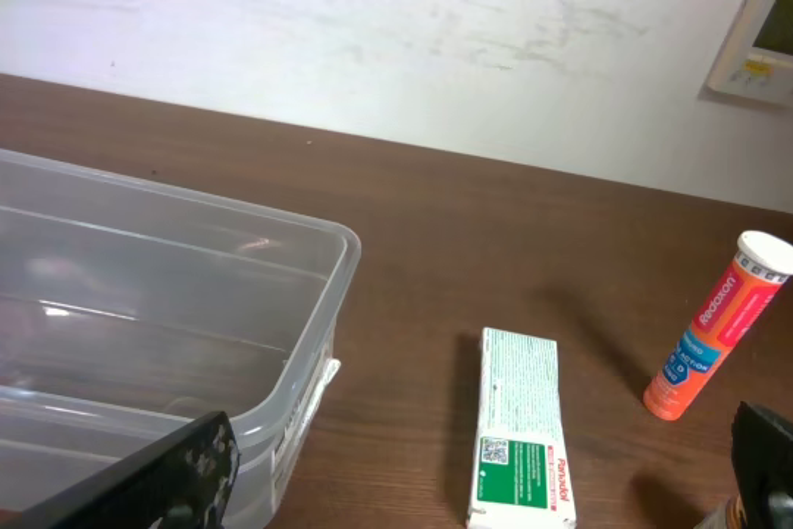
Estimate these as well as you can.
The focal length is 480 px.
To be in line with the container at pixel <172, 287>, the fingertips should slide 17cm to the left.
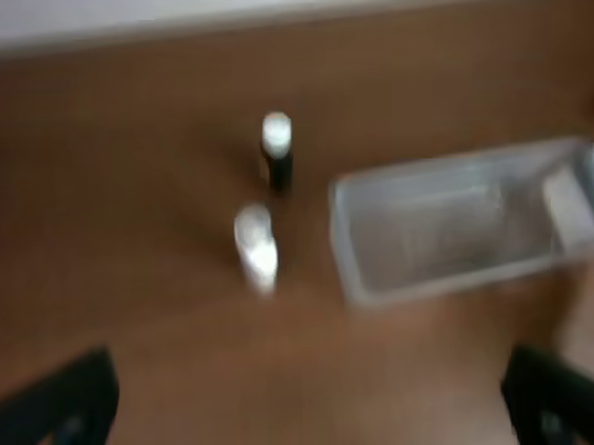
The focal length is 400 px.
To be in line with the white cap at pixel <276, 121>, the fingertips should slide 4cm to the left.
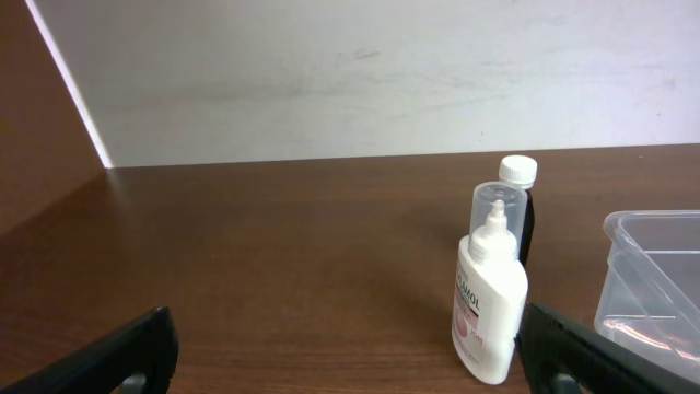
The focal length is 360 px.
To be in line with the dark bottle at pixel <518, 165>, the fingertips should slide 14cm to the right.
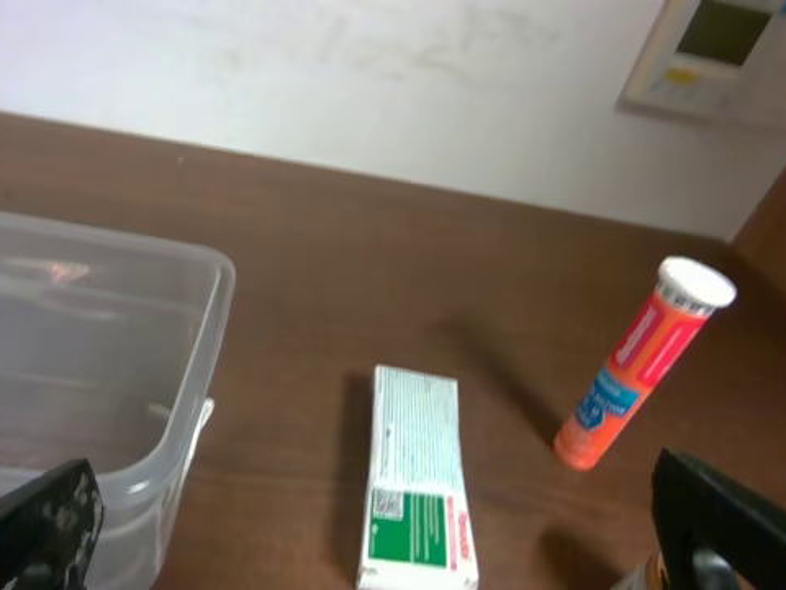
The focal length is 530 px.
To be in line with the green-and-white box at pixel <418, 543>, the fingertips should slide 3cm to the right.
